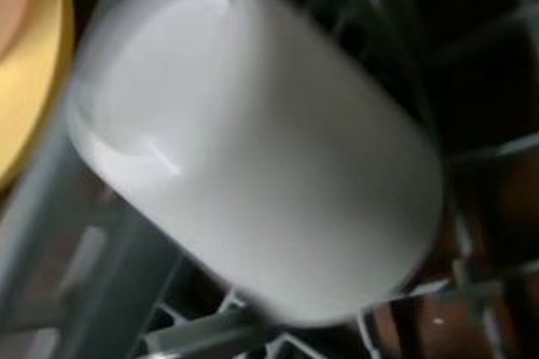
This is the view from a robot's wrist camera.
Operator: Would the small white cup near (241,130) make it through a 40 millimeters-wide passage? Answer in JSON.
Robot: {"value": false}
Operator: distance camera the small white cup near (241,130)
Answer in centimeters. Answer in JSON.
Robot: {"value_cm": 11.7}
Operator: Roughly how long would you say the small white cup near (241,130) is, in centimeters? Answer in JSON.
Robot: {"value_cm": 9.9}
